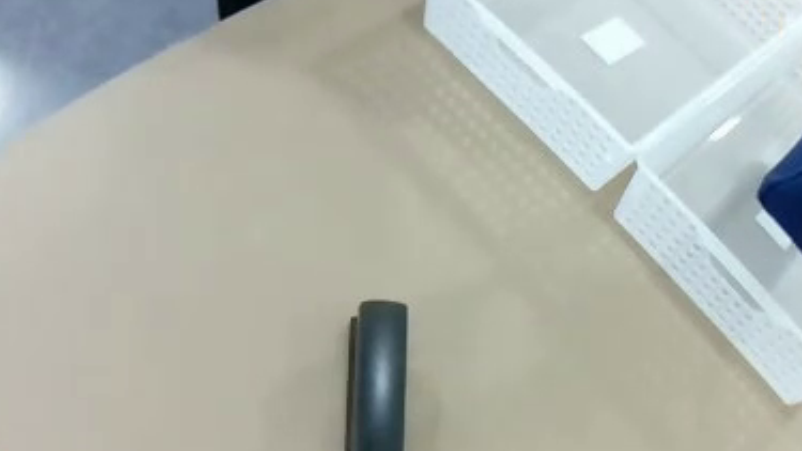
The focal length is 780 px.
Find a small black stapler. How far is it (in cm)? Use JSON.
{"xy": [377, 407], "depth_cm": 42.1}
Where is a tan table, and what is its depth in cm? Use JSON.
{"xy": [120, 276], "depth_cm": 47.5}
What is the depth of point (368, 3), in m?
0.598
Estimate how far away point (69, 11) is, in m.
1.654
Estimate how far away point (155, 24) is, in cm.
167.6
